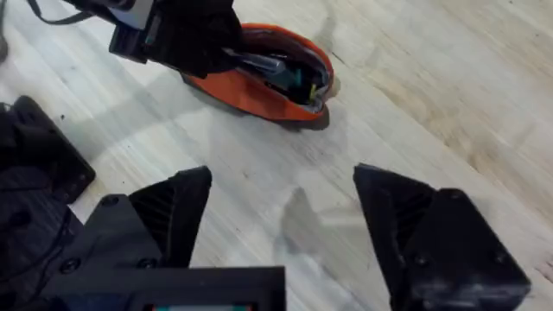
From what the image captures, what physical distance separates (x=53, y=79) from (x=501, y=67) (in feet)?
2.22

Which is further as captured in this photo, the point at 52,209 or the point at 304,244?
the point at 52,209

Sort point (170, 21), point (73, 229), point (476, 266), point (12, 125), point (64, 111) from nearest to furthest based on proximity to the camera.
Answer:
1. point (476, 266)
2. point (170, 21)
3. point (12, 125)
4. point (64, 111)
5. point (73, 229)

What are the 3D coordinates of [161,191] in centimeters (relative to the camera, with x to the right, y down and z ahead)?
(-5.8, 2.0, 15.4)

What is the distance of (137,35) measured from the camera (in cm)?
26.6

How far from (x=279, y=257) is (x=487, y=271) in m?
0.35

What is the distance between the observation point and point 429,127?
1.341 ft

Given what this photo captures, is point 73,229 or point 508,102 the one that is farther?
point 73,229

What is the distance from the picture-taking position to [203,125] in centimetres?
47.2

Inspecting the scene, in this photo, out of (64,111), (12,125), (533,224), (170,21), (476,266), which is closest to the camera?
(476,266)

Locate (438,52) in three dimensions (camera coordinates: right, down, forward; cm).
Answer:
(20.8, -13.0, 41.6)

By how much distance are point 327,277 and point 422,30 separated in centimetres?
35.3

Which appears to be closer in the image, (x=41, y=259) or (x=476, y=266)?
(x=476, y=266)

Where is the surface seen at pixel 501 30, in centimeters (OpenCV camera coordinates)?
(28.3, -15.4, 40.3)

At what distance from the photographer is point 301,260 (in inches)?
16.72

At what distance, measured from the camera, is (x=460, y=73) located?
40.8cm

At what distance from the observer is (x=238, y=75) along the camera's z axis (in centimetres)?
40.9

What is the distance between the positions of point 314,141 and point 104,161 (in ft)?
1.09

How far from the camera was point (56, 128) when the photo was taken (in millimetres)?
520

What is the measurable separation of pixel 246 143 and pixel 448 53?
29.7 cm

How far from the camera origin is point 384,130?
42.0 centimetres

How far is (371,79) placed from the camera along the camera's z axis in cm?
42.9

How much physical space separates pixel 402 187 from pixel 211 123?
36.1cm
